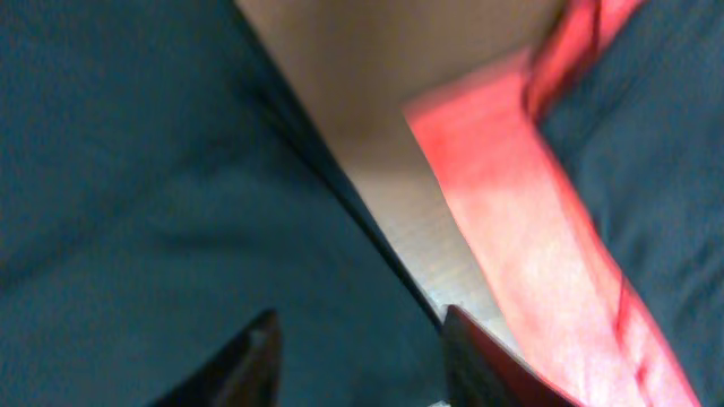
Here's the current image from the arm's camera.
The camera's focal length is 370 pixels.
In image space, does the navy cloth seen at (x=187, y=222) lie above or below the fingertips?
Above

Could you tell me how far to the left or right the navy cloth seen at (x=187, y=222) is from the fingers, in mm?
79mm to the left

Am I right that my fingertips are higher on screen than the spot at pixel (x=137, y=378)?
Yes

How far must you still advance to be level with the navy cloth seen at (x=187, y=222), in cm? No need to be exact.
Approximately 8cm

